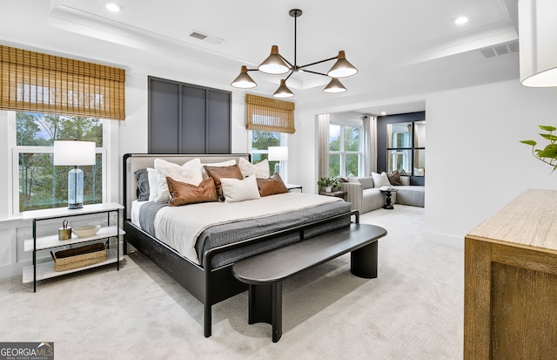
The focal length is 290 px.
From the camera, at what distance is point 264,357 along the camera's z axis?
1.86m

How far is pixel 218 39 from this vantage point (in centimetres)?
337

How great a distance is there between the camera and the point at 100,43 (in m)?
3.08

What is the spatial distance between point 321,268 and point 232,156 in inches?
94.5

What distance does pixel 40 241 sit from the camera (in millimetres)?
2941

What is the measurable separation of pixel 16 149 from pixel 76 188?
2.32 ft

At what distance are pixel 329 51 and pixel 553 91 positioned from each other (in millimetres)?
2540

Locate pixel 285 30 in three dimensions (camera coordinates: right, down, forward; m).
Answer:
(0.07, -1.60, 3.14)

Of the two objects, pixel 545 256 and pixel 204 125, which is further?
pixel 204 125

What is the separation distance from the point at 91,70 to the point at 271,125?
2926 millimetres

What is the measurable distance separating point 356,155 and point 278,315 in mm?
6947

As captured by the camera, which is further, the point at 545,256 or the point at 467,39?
the point at 467,39

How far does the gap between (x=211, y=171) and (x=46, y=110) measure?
1.89m

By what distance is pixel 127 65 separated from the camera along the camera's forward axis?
3.72 metres

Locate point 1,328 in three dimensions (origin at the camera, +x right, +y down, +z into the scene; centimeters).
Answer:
(-204, 109, 216)

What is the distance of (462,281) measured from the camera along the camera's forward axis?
9.68 feet

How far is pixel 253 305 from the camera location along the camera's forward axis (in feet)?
7.31

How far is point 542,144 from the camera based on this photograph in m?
3.40

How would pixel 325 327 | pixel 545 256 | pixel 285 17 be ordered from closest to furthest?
1. pixel 545 256
2. pixel 325 327
3. pixel 285 17

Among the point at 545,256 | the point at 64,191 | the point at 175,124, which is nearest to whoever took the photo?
the point at 545,256

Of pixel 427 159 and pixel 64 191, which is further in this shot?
pixel 427 159

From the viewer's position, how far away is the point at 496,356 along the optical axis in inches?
30.5

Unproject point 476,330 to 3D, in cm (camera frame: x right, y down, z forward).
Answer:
(52, 40, 77)
